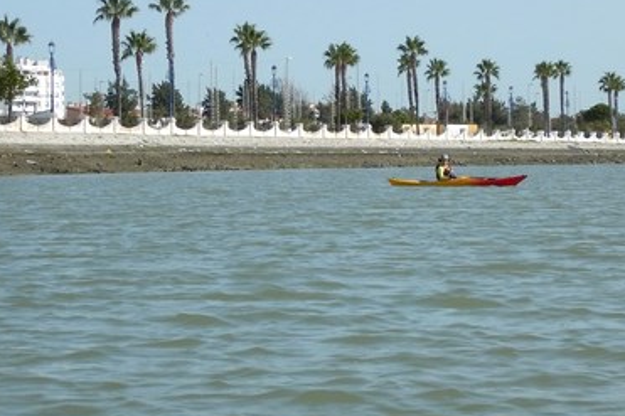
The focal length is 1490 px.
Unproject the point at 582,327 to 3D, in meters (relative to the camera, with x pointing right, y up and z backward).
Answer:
(2.99, -1.32, -16.54)

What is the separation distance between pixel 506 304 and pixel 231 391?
7.08 meters

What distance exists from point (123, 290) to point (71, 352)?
6.09 metres

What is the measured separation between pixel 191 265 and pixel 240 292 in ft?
15.1

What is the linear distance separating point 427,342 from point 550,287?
618 centimetres

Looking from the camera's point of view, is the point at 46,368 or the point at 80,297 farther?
the point at 80,297

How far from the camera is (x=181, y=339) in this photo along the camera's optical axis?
620 inches

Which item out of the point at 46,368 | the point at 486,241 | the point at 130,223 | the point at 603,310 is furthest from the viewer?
the point at 130,223

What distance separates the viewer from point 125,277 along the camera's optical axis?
22834mm

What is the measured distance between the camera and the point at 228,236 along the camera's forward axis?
106 ft

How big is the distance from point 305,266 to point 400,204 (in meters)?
25.4

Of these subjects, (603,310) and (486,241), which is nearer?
(603,310)

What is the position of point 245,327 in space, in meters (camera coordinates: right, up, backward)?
(-0.75, -1.34, -16.70)

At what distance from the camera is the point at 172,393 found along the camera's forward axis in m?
12.4

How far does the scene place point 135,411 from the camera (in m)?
11.6

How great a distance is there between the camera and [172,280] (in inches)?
881

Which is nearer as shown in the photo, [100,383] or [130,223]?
[100,383]

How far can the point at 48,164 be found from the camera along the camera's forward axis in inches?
3137

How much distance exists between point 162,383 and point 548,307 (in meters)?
7.00

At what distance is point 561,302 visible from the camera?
19106 millimetres

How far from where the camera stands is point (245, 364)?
14010 millimetres

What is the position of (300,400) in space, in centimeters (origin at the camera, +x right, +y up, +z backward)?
(-10, -155, -1206)

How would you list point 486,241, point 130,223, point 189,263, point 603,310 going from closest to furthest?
point 603,310, point 189,263, point 486,241, point 130,223
